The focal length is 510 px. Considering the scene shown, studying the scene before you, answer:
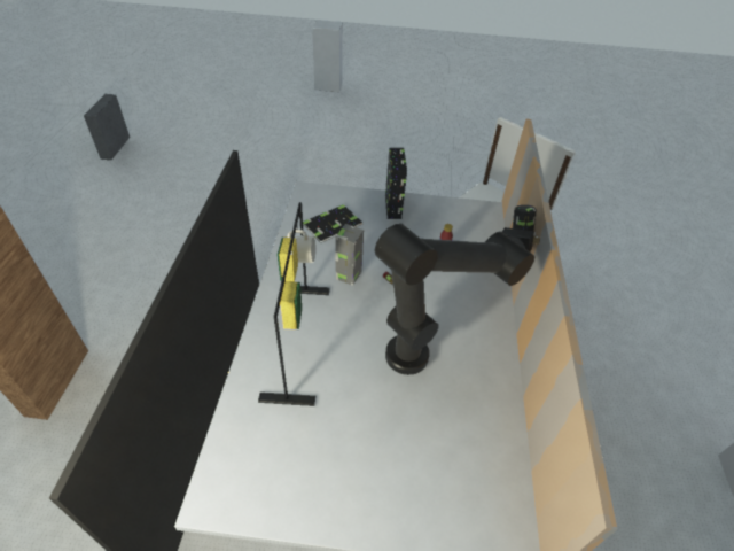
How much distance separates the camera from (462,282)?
1803mm

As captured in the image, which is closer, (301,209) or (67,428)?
(301,209)

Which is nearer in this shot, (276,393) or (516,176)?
(276,393)

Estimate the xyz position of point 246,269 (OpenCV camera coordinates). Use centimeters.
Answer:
(-57.0, -3.0, 241.3)

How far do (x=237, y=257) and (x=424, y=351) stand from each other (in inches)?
42.53

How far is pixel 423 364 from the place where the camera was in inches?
59.98

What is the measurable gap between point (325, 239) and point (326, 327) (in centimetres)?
40.6

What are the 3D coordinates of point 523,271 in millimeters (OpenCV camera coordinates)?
(412, -11, 1349)

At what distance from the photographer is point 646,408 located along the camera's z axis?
243.0 cm

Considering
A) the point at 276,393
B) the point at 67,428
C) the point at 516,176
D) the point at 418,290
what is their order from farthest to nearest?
the point at 67,428 → the point at 516,176 → the point at 276,393 → the point at 418,290

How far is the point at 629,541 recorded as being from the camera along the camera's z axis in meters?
2.02

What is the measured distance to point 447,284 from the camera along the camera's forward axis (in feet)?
5.89

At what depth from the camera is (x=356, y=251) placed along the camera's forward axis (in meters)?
1.67

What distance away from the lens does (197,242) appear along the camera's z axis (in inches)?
70.38

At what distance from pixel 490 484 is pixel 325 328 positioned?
26.18 inches

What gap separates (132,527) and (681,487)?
214.2cm

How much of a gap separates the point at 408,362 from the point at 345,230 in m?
0.47

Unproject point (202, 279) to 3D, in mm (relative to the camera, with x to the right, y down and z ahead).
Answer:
(-601, 15, 1870)

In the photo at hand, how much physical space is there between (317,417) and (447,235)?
78.4 centimetres

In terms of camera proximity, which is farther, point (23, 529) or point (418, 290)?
point (23, 529)

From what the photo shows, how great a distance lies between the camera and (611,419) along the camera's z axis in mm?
2381

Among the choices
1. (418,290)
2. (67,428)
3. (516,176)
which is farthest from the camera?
(67,428)

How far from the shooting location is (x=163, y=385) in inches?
64.33
